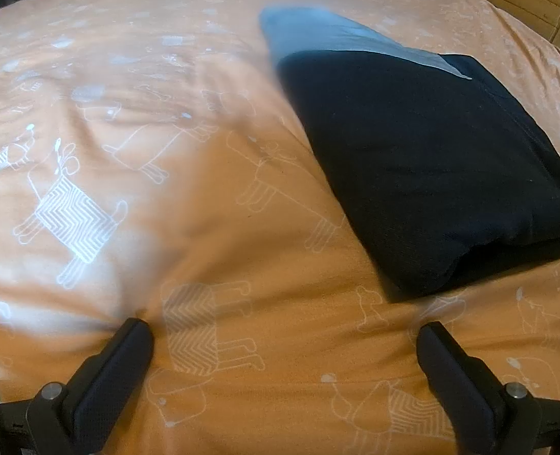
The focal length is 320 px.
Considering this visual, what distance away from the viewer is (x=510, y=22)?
0.567 meters

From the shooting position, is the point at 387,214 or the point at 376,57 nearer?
the point at 387,214

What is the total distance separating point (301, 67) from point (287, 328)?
0.189 m

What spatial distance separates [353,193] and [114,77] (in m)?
0.191

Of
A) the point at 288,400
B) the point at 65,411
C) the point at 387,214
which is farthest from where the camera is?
the point at 387,214

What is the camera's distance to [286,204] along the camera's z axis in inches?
4.97

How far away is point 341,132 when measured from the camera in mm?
157

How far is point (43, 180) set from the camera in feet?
0.358

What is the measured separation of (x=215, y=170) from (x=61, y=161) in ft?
0.244

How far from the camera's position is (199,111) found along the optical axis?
172 millimetres

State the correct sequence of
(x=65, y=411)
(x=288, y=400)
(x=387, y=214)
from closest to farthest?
(x=65, y=411)
(x=288, y=400)
(x=387, y=214)

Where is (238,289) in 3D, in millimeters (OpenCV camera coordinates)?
(-14, 21, 105)

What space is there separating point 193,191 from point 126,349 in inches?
2.57

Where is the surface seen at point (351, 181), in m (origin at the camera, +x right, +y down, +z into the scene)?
(0.031, -0.020, 0.135)

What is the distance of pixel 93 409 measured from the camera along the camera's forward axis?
0.061m

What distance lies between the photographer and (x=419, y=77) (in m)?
0.217

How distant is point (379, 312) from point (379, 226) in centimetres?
3.3

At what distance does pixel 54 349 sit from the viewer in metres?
0.080

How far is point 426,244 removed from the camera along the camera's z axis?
0.103 metres

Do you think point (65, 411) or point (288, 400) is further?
point (288, 400)

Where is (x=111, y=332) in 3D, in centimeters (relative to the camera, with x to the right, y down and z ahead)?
(-5.6, 3.5, 9.0)

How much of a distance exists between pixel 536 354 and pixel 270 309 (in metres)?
0.115

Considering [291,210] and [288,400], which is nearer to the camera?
[288,400]
